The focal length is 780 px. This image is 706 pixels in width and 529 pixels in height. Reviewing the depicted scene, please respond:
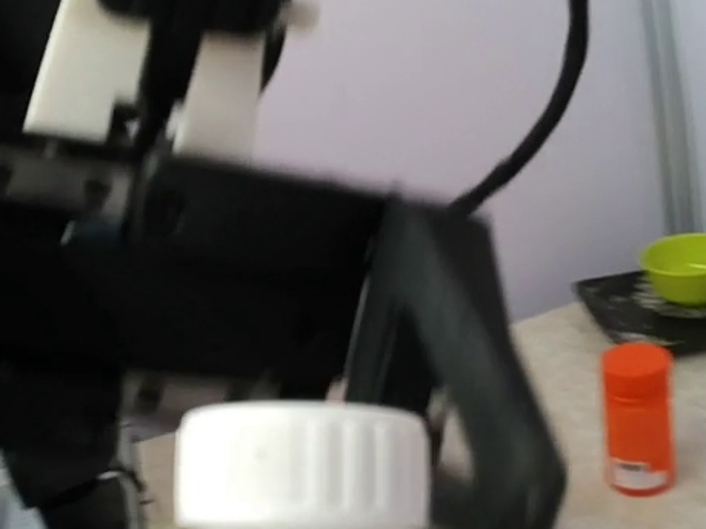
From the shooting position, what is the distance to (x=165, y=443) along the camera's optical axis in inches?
31.09

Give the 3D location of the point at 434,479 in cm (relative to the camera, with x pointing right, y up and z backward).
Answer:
(1.3, -3.4, -12.2)

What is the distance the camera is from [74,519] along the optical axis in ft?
1.932

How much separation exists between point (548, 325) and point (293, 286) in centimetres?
76.1

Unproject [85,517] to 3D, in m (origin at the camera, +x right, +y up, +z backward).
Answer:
(-0.215, -0.206, -0.595)

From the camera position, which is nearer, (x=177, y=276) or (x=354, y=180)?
(x=177, y=276)

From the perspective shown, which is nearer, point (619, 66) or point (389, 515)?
point (389, 515)

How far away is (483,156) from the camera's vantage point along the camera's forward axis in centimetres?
89.7

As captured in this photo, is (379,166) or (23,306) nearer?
(23,306)

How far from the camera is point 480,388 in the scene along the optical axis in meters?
0.111

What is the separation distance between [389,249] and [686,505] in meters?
0.502

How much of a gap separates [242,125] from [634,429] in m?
0.476

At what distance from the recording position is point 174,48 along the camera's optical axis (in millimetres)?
157

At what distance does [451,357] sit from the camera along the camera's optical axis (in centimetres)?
12.1

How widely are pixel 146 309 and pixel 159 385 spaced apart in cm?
1.7

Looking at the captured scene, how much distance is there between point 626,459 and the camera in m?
0.564

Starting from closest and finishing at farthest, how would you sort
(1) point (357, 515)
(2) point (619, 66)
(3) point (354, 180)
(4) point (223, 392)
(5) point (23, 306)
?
(1) point (357, 515)
(5) point (23, 306)
(4) point (223, 392)
(3) point (354, 180)
(2) point (619, 66)

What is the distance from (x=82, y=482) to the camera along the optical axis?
1.924ft

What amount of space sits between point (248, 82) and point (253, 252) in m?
0.037

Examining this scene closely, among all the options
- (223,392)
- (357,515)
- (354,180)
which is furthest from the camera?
(354,180)

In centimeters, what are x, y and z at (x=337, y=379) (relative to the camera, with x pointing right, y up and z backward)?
(-0.3, -2.5, -17.2)

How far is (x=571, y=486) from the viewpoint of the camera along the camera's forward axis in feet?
1.975
